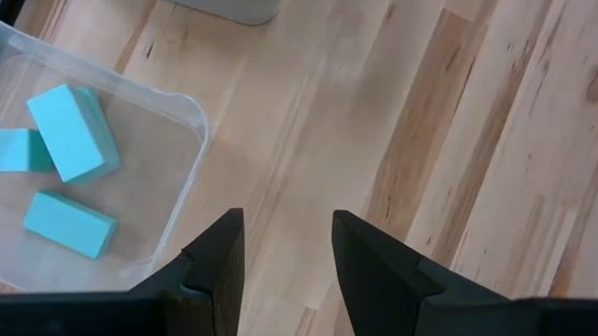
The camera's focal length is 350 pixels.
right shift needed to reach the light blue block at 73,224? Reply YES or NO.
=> NO
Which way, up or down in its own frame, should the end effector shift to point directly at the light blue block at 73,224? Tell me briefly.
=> You'd move down.
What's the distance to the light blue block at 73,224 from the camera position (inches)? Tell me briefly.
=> It's roughly 10.1 in from the lens.
